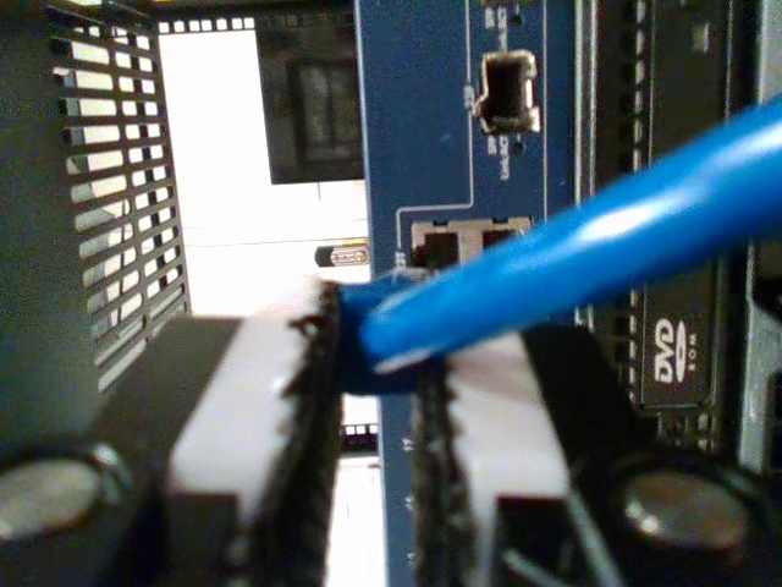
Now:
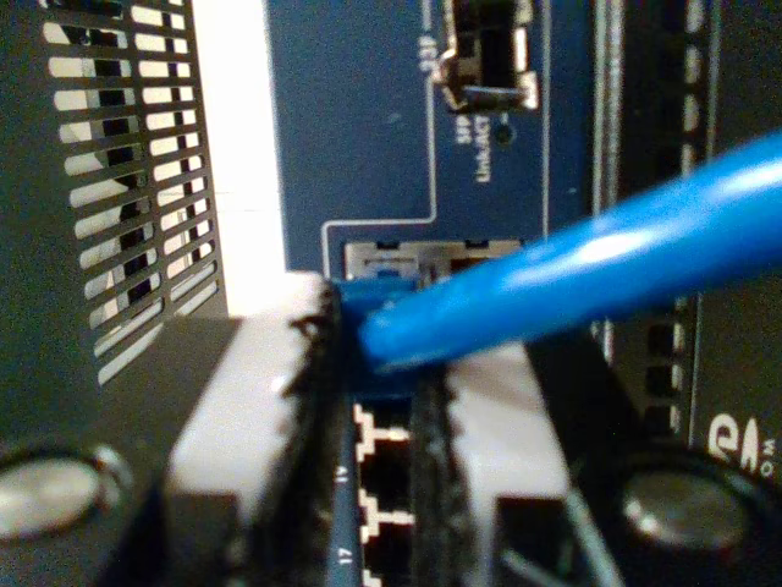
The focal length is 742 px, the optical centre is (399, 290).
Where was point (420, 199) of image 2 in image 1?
[463, 192]
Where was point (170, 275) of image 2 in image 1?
[149, 296]
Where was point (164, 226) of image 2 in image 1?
[144, 251]
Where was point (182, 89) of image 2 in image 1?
[150, 126]
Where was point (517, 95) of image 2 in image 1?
[527, 122]
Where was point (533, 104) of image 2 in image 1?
[537, 128]
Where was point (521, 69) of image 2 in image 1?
[529, 105]
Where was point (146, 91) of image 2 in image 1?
[127, 127]
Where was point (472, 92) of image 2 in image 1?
[498, 120]
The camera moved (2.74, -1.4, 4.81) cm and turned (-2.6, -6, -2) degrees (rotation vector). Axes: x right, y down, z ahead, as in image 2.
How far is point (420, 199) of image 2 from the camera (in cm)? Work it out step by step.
Same point in image 1: (463, 192)
Lens distortion: small
Corrected for the turn = (463, 192) rotated by (2.6, 6, 2) degrees = (547, 159)
Parallax in x = 547 − 420 = 127 px
Pixels from centre = 547 − 399 = 148 px
Depth = (focal length × move right − pixels from centre × move ahead) / parallax = (742 × 2.74 − 148 × 4.81) / 127 = (2033.08 − 711.88) / 127 = 1321.2 / 127 = 10.4 cm
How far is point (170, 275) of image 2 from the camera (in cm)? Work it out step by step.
Same point in image 1: (149, 296)
Lens distortion: small
Corrected for the turn = (149, 296) rotated by (2.6, 6, 2) degrees = (233, 255)
Parallax in x = 233 − 170 = 63 px
Pixels from centre = 233 − 399 = -166 px
Depth = (focal length × move right − pixels from centre × move ahead) / parallax = (742 × 2.74 − (-166) × 4.81) / 63 = (2033.08 − (-798.46)) / 63 = 2831.54 / 63 = 44.9 cm
